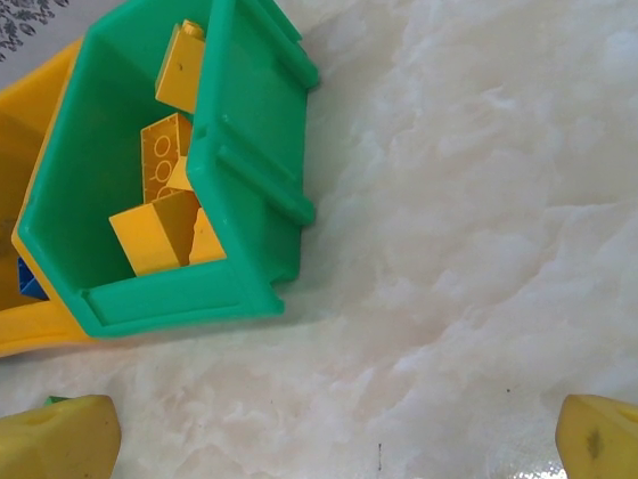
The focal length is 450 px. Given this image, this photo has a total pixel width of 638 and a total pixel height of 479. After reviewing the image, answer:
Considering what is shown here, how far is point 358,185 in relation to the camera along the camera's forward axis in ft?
0.726

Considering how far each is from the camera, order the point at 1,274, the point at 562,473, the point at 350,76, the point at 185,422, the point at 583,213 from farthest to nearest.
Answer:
the point at 1,274
the point at 350,76
the point at 185,422
the point at 583,213
the point at 562,473

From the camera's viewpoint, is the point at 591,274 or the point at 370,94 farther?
the point at 370,94

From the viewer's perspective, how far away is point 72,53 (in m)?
0.277

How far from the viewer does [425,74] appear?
0.224 metres

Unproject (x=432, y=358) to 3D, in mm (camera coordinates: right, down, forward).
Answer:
(43, 45, 169)

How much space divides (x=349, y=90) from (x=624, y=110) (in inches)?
5.32

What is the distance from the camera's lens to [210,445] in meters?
0.210

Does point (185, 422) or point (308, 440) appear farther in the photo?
point (185, 422)

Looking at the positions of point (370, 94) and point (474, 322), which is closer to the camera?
point (474, 322)

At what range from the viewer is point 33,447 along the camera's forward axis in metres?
0.070

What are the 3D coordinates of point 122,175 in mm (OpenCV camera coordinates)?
(-114, -37, 264)

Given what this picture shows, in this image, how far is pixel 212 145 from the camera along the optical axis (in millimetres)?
164

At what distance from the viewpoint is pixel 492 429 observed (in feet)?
0.487

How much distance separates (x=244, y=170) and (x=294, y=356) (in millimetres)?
86

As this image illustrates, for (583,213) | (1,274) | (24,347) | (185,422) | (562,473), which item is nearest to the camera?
(562,473)

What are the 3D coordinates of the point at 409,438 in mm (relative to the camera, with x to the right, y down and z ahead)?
(33, 73, 162)

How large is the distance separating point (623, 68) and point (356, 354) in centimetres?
15.5

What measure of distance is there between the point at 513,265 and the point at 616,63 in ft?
0.300

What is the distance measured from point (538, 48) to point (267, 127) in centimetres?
12.6

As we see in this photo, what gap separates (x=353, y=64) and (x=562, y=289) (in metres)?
0.169

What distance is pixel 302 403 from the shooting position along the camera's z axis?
192mm

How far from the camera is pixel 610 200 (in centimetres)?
15.5
